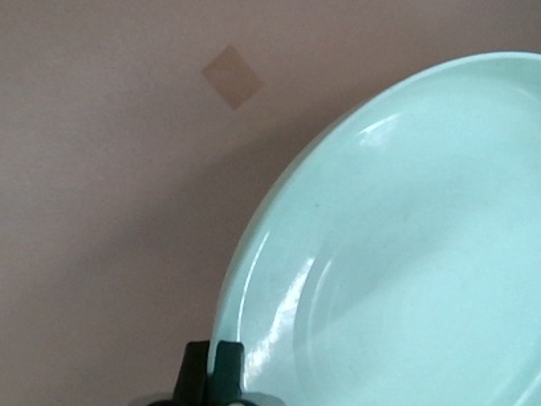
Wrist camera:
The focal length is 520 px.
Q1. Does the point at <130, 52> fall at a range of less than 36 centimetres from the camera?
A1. yes

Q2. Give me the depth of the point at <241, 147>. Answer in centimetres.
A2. 29.7

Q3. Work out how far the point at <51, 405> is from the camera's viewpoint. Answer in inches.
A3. 15.3

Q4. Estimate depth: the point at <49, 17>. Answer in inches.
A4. 10.8

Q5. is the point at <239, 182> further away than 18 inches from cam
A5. no

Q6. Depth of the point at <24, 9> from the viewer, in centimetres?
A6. 27.4

